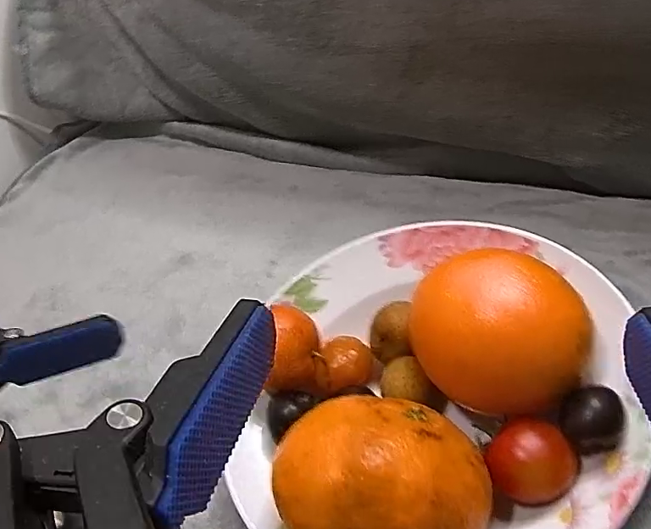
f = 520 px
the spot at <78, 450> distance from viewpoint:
76 mm
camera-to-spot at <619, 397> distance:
162 mm
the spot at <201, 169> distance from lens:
397 mm
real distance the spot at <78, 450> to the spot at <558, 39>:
240 mm
